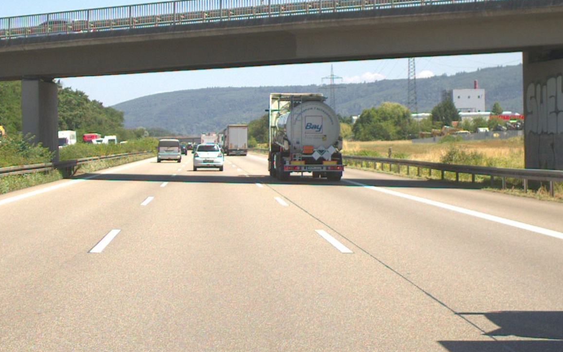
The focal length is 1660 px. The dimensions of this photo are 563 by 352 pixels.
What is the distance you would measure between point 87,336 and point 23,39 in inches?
2432

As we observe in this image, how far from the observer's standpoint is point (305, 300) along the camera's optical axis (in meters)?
16.1

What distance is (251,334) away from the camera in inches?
522

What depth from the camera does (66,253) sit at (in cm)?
2239

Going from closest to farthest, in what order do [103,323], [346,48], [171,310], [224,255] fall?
[103,323] → [171,310] → [224,255] → [346,48]

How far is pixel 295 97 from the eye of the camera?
74867 mm

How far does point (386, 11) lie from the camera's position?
61.1 m

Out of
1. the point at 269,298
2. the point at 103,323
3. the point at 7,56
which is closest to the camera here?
the point at 103,323

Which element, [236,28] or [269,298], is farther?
[236,28]

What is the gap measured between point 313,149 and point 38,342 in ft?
174

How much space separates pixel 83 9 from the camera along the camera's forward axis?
71419mm

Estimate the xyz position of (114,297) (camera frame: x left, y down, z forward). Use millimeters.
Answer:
(1634, 1184, 16246)

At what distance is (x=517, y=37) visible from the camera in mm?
59765

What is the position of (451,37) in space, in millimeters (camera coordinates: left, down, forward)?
(-6297, -5080, 61519)

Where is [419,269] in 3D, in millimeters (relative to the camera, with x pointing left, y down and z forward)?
(-1663, 1123, 20062)

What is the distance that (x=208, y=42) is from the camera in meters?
69.1

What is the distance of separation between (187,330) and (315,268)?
690cm

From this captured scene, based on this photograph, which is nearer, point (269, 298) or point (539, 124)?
point (269, 298)

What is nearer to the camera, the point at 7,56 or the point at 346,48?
the point at 346,48

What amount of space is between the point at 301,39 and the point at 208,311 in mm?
51280

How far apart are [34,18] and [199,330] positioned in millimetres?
61446

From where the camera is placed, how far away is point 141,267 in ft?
66.1

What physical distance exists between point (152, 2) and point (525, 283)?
52082 millimetres
